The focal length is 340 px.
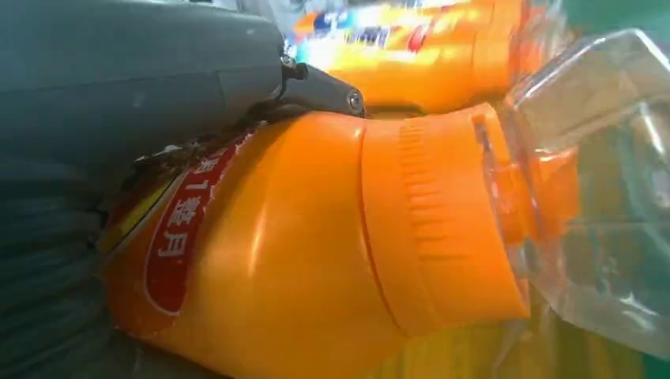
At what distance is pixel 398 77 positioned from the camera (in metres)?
0.23

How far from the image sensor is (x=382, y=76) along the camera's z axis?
0.762ft

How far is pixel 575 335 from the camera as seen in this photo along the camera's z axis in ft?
0.42

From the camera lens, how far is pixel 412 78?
224 mm

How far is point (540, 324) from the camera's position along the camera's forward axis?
13.4 centimetres

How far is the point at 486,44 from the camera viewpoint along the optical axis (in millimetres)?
207

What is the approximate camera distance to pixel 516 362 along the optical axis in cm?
12.6

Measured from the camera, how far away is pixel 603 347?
0.404ft

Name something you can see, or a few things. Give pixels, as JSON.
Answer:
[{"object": "bottle", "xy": [316, 261]}]
